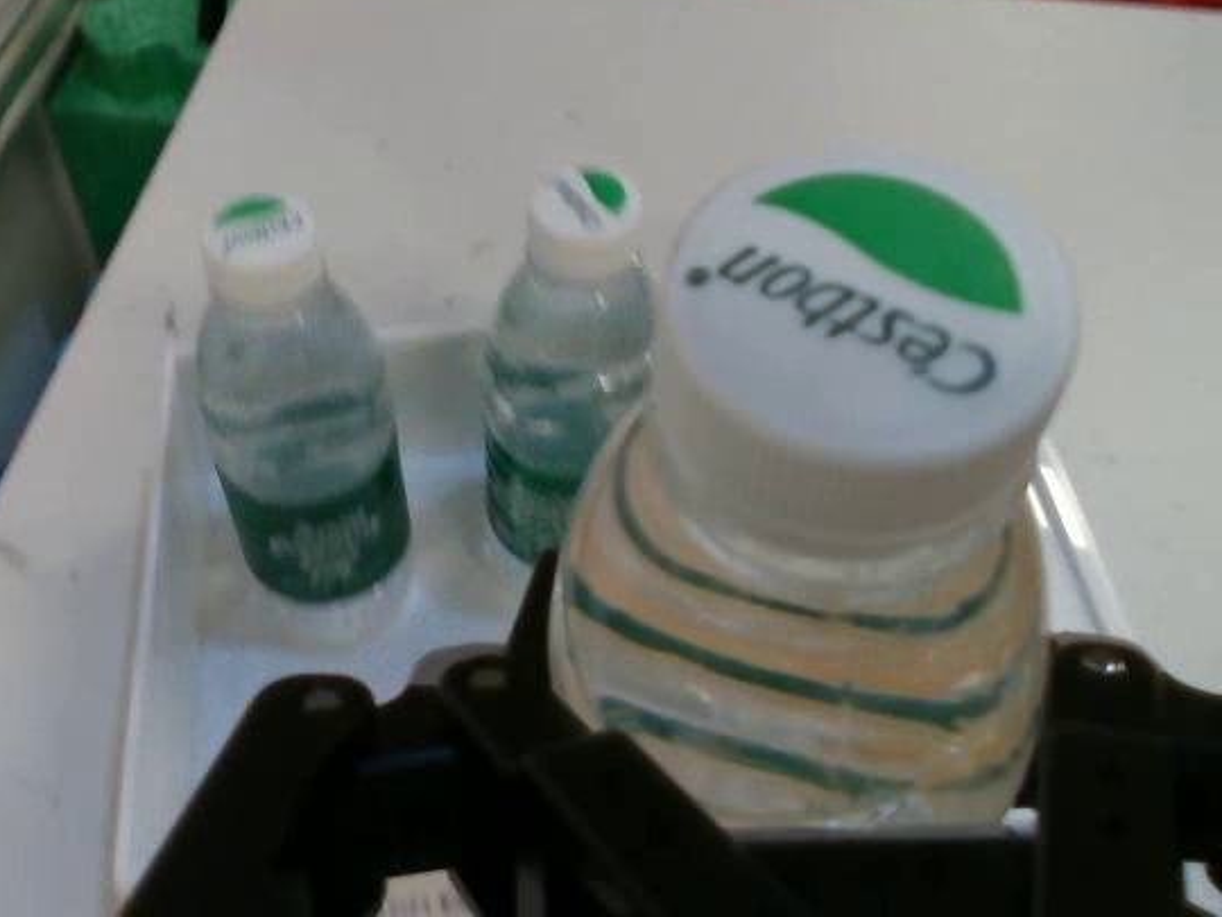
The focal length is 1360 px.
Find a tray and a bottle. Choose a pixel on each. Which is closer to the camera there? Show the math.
Tray: at (204, 655), depth ≈ 49.6 cm
Bottle: at (288, 361), depth ≈ 38.7 cm
Comparison: 38.7 < 49.6
Closer to the camera: bottle
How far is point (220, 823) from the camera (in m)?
0.111
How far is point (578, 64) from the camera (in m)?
0.719
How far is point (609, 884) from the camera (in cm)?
9.9
